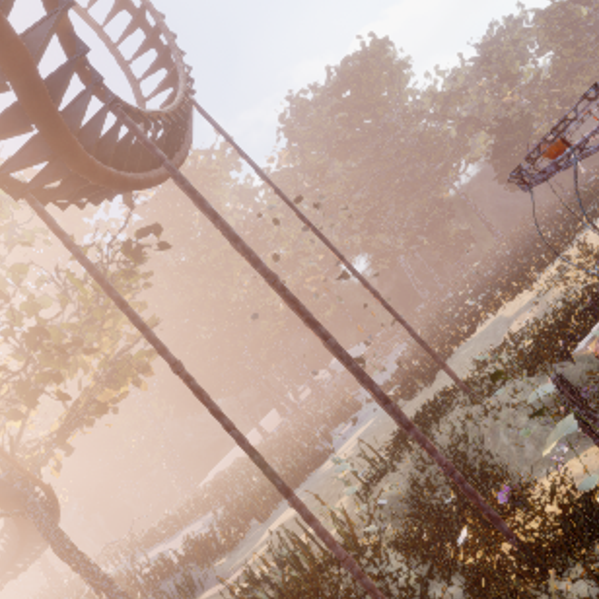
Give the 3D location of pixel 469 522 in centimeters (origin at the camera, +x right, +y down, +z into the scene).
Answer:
(326, 420, 1191)

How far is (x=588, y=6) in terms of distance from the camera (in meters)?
60.2

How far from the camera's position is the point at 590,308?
48.1 ft

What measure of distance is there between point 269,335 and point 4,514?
49.7 metres

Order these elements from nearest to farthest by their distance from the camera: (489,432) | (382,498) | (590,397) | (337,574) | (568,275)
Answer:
(337,574) → (590,397) → (489,432) → (382,498) → (568,275)

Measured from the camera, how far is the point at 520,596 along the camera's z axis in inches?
327

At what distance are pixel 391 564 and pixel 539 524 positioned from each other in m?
3.14

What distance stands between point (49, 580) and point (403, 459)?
147 ft

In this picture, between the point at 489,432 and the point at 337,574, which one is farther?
the point at 489,432

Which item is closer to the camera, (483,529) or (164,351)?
(164,351)

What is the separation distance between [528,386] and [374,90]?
57.3m

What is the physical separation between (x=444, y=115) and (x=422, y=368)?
39146 mm

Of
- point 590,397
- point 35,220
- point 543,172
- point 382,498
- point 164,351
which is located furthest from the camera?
point 35,220

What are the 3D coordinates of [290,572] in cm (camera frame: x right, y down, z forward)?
(-13, 498, 1170)

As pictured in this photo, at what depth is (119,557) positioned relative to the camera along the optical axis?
1882 inches

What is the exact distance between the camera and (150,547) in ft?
147

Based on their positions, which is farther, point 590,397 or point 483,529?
point 590,397

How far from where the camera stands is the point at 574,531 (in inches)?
326

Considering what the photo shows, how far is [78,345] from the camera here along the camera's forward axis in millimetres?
21020

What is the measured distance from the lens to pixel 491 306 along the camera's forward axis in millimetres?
28304

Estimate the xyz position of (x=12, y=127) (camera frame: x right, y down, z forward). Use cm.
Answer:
(-363, -221, 798)

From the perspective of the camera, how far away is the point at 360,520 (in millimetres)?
15229

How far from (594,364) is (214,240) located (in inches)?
2637
